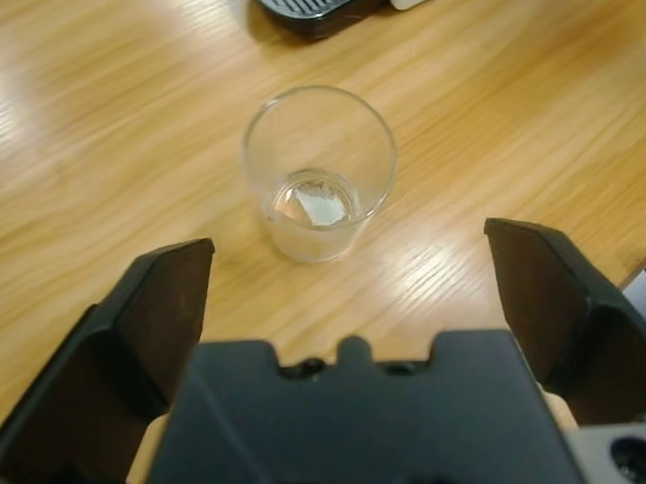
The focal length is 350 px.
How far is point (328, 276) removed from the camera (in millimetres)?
231

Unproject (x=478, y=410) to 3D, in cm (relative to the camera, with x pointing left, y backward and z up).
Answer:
(-2.1, -4.6, -2.3)

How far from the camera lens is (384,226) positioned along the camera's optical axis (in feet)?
0.799

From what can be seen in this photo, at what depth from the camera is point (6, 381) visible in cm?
20.2

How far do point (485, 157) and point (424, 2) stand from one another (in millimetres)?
142

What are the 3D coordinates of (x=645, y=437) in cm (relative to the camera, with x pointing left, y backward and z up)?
(-4.6, -4.5, -2.8)

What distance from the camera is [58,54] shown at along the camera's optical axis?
259 mm

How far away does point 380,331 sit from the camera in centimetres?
22.4

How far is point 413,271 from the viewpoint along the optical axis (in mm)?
236

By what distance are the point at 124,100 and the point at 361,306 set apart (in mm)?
212

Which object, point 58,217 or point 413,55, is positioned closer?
point 58,217

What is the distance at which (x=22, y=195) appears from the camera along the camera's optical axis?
23.1cm

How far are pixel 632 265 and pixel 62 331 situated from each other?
0.388 m

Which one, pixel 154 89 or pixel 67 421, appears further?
pixel 154 89

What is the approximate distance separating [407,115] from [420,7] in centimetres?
10.1

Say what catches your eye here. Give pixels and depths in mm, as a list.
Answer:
- tumbler (318, 171): 251 mm

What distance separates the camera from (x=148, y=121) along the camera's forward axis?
0.251 metres

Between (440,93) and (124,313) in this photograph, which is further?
(440,93)
